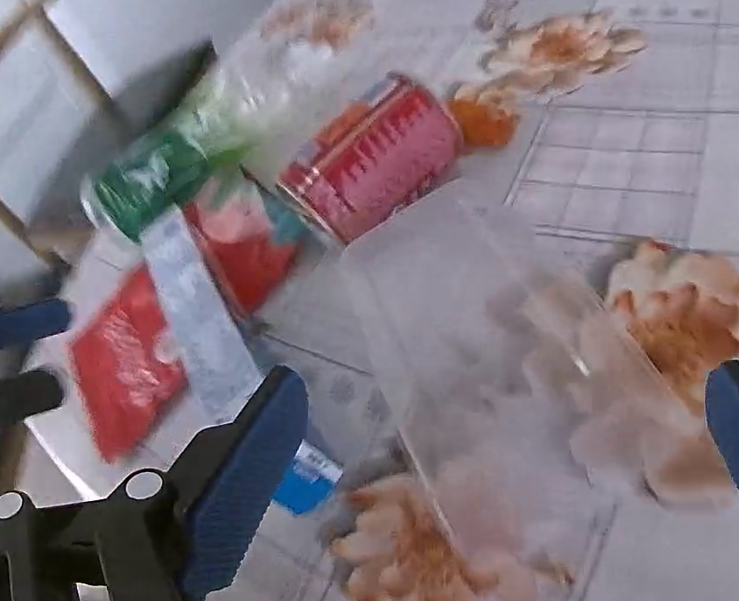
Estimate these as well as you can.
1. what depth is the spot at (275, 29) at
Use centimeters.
Depth: 58.0 centimeters.
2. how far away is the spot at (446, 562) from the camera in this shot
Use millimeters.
I'd say 194 millimeters.
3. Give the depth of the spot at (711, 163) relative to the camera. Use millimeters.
221 millimeters.
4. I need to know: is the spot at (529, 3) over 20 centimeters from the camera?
yes
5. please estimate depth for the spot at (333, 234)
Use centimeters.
26.3 centimeters.
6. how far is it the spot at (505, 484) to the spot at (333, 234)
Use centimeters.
Estimated: 14.0 centimeters.
